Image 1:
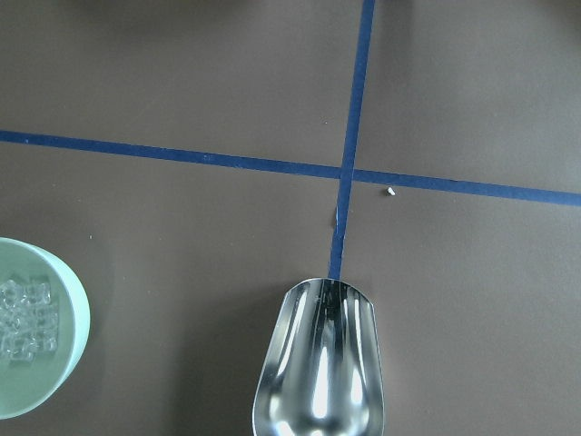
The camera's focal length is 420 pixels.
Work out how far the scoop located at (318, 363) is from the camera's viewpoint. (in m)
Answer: 0.323 meters
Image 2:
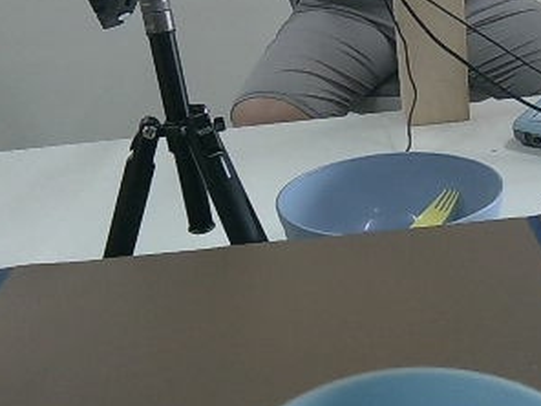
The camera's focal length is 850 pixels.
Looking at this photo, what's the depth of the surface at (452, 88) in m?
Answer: 1.169 meters
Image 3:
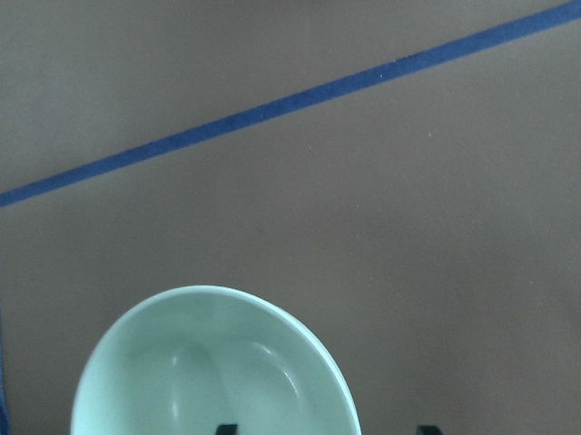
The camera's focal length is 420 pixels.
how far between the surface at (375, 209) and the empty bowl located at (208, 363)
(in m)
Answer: 0.120 meters
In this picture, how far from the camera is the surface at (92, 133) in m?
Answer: 0.281 meters
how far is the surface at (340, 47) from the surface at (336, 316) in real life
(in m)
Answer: 0.149 meters
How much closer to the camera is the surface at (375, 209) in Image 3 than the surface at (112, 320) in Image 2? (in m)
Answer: 0.344 meters
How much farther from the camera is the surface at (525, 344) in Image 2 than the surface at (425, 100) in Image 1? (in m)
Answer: 0.115 meters
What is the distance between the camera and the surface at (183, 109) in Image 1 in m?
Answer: 0.366 meters
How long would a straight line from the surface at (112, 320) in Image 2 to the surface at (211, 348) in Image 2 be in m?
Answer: 0.085 meters
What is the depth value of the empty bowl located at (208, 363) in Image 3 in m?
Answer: 0.221 meters
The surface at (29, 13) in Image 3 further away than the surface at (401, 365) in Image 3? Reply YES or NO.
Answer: YES
